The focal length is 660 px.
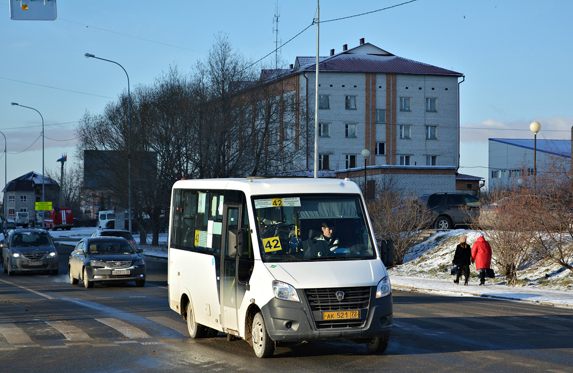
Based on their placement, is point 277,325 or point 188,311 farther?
point 188,311

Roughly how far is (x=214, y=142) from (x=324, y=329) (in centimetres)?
2826

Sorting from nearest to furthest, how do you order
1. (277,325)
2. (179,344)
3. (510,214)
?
(277,325) < (179,344) < (510,214)

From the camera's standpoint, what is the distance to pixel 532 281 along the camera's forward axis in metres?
21.2

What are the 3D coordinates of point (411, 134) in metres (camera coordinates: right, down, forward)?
(12.50, -5.19, 65.94)

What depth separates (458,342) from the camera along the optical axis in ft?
32.1

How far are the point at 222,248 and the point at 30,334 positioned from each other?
3934 millimetres

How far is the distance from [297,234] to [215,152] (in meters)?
27.5

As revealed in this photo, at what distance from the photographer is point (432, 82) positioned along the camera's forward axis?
66438 millimetres

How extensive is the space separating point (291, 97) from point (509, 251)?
19606 mm

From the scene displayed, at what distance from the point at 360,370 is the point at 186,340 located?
3501mm

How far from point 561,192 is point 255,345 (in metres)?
13.7

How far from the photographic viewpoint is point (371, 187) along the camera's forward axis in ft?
118

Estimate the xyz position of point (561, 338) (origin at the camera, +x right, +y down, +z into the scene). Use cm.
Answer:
(425, 235, 1022)

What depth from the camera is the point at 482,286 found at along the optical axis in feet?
68.4

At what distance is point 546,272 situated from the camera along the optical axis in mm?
21438

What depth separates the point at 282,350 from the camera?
30.0ft

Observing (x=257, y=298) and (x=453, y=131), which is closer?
(x=257, y=298)

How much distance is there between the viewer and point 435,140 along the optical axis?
66312 millimetres

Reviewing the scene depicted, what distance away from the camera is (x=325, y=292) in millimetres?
8062

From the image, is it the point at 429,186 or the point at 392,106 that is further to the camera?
the point at 392,106

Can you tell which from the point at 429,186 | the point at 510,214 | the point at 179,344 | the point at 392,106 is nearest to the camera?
the point at 179,344

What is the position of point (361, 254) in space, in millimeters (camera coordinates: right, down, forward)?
(992, 906, 8773)
